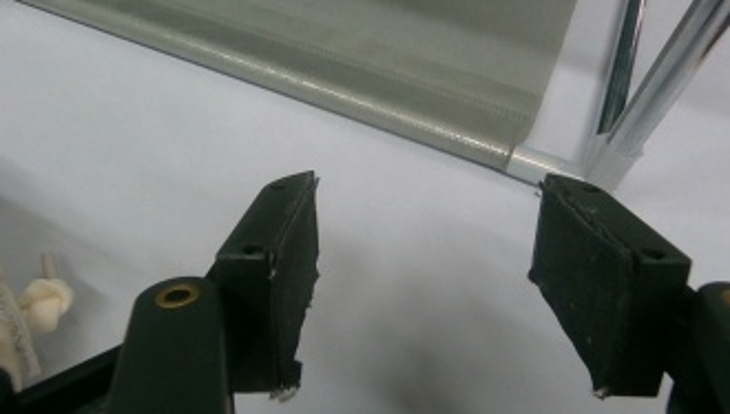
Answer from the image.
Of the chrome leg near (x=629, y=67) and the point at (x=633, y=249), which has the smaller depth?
the point at (x=633, y=249)
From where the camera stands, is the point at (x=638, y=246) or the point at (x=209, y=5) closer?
the point at (x=638, y=246)
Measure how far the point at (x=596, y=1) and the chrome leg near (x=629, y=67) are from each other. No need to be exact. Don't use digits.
six centimetres
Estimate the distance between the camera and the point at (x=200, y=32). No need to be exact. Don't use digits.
twenty-one centimetres
